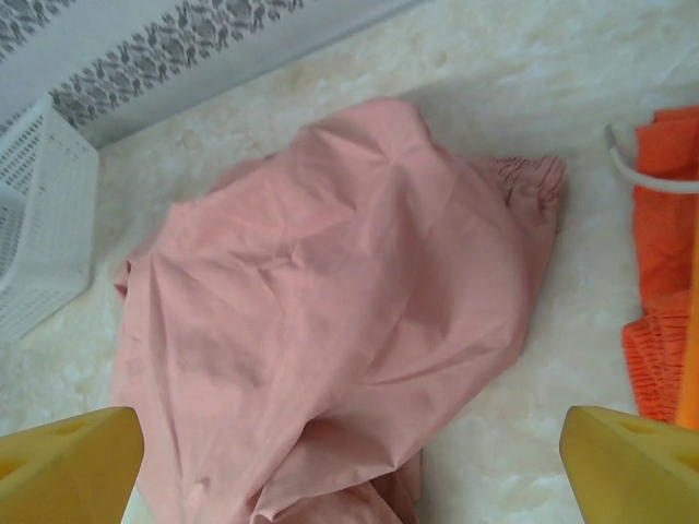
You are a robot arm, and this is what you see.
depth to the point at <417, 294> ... 23.2 cm.
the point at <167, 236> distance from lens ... 29.3 cm.
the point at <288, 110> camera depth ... 48.6 cm.
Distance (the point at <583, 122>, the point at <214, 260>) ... 27.2 cm.
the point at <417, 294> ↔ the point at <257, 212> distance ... 11.8 cm.
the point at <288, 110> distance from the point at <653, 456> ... 48.1 cm.
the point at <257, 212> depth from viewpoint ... 27.8 cm.
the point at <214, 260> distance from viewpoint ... 28.5 cm.
